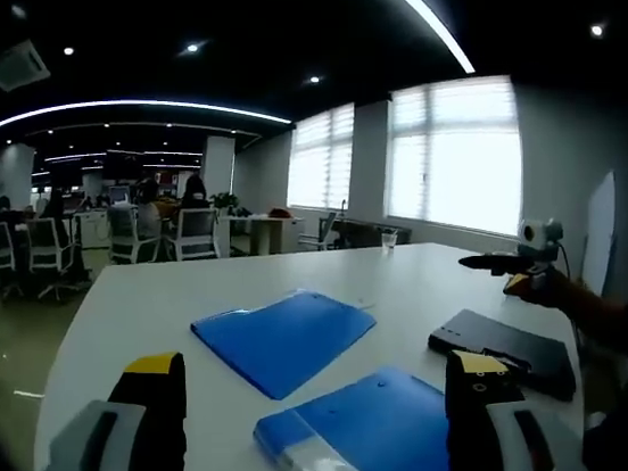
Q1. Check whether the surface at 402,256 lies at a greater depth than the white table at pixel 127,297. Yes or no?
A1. yes

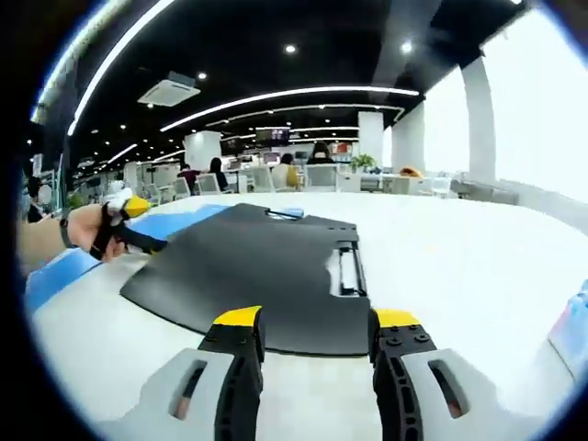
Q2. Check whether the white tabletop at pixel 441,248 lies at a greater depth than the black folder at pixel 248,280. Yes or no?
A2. yes

